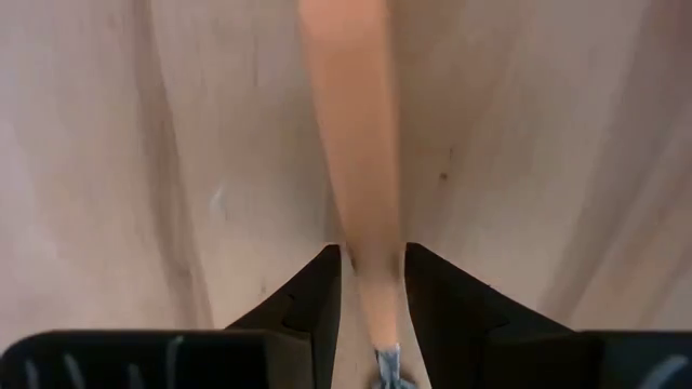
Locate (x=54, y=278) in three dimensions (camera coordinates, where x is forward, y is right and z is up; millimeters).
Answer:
(124, -102, -29)

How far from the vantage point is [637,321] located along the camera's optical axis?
0.13m

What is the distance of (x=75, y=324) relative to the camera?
13.5 centimetres

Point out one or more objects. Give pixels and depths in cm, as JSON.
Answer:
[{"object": "orange-handled fork", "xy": [357, 172], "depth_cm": 10.1}]

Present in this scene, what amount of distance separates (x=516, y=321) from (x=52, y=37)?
4.83 inches

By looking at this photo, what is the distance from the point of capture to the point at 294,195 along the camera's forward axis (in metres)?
0.11

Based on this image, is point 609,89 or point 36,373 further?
point 609,89

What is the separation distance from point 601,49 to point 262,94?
86 millimetres

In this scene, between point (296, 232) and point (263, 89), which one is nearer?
point (263, 89)

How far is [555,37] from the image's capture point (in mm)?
85

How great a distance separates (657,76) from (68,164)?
6.43 inches

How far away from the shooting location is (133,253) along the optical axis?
0.387ft

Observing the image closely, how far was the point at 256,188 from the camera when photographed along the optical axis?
0.11 metres

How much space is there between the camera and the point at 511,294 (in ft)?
0.40

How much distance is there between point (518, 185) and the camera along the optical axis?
104mm

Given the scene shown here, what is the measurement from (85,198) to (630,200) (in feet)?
0.55

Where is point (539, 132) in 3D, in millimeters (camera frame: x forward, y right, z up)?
(96, 54, 18)

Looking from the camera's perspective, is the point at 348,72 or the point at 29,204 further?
the point at 29,204
